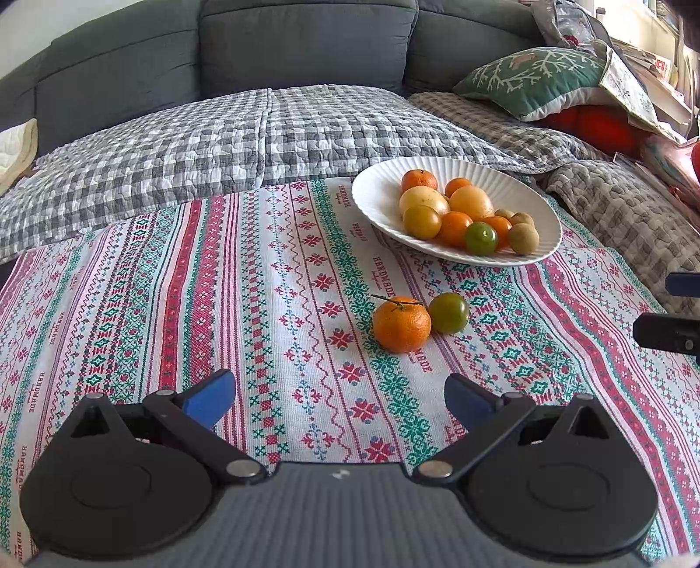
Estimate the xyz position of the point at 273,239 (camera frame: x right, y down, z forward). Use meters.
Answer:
(-0.062, -0.055, 0.295)

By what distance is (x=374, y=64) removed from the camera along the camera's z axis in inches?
27.46

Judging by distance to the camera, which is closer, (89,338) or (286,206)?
(89,338)

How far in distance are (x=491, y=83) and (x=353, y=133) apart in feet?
1.303

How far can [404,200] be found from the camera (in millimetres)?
284

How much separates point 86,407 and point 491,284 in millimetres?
283

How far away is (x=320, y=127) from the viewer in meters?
0.398

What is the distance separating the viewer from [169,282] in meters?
0.257

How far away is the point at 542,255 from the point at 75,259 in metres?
0.483

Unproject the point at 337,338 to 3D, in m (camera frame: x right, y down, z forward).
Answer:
(-0.002, 0.028, 0.225)

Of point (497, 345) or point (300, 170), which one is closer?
point (497, 345)

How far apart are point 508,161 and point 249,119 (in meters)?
0.375

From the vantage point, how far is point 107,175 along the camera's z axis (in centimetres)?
33.8

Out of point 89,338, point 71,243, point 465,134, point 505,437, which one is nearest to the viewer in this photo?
point 505,437

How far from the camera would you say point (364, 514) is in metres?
0.048

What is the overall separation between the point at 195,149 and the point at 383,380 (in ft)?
1.169

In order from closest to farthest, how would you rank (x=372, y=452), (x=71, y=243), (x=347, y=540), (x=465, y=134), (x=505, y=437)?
1. (x=347, y=540)
2. (x=505, y=437)
3. (x=372, y=452)
4. (x=71, y=243)
5. (x=465, y=134)

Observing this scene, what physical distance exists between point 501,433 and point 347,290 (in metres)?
0.193

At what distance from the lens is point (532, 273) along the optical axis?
25.9 centimetres

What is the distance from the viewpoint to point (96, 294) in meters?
0.253

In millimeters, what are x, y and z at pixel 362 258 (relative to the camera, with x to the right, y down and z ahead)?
(19, -34, 279)

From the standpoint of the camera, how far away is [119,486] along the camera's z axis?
0.047 m

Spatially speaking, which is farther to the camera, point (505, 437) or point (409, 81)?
point (409, 81)
